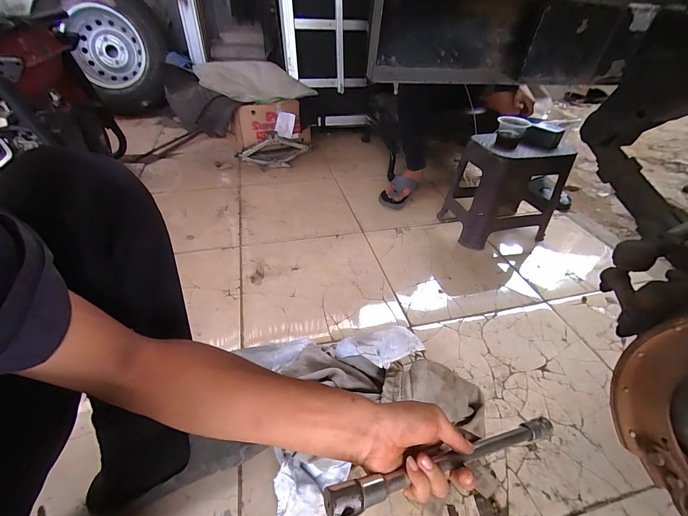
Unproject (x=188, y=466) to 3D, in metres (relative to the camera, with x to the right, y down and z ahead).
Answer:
(-0.236, 0.315, 0.470)

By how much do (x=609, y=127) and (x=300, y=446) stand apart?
0.60 metres

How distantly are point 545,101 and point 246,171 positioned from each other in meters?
1.35

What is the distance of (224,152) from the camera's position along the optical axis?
1.42 meters

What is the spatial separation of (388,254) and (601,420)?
610 millimetres

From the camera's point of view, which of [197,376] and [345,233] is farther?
[345,233]

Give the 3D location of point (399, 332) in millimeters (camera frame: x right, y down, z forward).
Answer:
(106, 143, 596)

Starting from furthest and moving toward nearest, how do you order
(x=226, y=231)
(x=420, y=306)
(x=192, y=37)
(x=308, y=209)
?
1. (x=192, y=37)
2. (x=308, y=209)
3. (x=226, y=231)
4. (x=420, y=306)

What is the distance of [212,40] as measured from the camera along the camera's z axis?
5.318 feet

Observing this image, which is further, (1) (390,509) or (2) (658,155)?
(2) (658,155)

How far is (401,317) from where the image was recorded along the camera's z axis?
0.80 metres

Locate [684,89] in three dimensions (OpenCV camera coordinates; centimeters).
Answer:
(42.2, -20.9, 38.5)

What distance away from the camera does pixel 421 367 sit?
559mm

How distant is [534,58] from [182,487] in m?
0.81

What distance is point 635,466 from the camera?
0.54 metres

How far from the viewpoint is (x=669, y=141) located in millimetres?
1529

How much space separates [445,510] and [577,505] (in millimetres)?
218

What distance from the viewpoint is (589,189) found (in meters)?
1.23

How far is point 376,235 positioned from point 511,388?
0.58 metres

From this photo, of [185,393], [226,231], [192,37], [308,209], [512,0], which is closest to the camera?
[185,393]

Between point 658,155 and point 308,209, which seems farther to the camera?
point 658,155

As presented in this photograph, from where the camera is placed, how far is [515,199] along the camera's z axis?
1045 mm

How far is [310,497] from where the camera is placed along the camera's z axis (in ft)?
1.56
